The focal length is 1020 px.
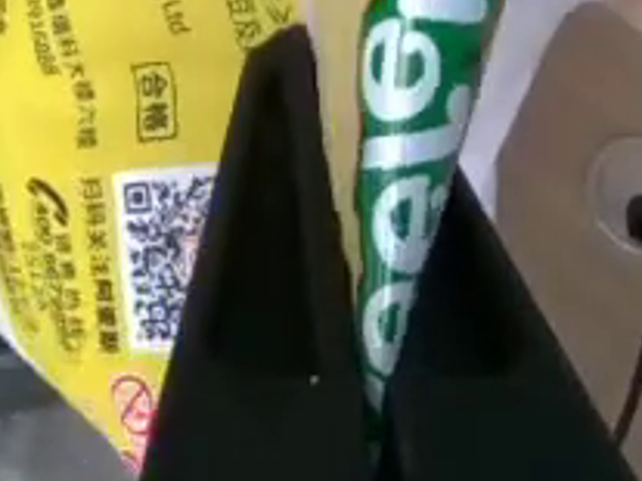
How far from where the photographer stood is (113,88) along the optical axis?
0.12 metres

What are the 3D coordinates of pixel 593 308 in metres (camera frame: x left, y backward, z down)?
(-0.119, -0.470, 0.028)

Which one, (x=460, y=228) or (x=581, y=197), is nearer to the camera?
(x=460, y=228)

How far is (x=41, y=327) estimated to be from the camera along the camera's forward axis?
141 millimetres

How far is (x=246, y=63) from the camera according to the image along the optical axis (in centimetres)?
10.4

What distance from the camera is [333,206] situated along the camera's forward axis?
0.09 m

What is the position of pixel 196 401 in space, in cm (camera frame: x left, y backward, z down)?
(0.9, -7.7, 1.2)

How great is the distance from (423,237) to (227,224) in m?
0.02

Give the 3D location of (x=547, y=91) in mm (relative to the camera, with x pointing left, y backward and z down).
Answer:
(-108, -497, -73)

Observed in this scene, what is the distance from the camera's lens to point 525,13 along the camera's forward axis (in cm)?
34.9

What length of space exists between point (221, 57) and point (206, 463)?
51mm

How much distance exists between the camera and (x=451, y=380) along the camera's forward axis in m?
0.08

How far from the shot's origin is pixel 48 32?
0.394ft

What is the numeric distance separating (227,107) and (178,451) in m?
0.05

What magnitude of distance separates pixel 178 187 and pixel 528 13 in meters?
0.26

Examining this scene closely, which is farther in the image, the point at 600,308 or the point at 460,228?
the point at 600,308

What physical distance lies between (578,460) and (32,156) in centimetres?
8.1

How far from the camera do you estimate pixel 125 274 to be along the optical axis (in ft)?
0.41

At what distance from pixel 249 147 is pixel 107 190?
0.116 feet

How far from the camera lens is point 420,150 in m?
0.07
